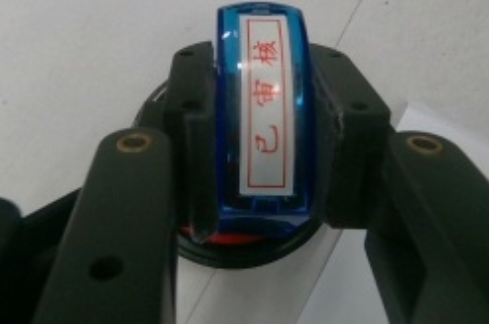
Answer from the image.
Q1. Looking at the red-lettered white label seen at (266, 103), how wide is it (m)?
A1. 0.011 m

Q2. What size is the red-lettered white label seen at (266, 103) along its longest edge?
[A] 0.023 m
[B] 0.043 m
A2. [B]

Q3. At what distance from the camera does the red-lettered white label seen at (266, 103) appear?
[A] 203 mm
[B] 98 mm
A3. [B]

